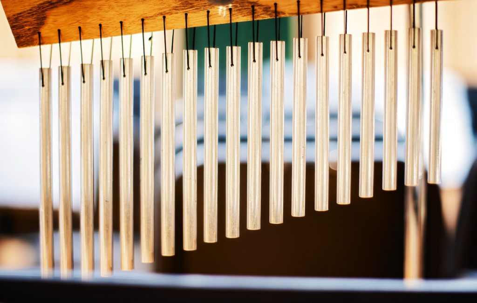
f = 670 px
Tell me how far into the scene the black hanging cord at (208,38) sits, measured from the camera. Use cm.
Maybe 48.6cm.
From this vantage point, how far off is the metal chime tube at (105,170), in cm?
It's 50.1cm away.
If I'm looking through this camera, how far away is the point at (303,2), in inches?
Roughly 18.6in from the viewpoint.
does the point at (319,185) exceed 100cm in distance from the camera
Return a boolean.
false
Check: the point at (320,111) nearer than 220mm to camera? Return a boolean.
false
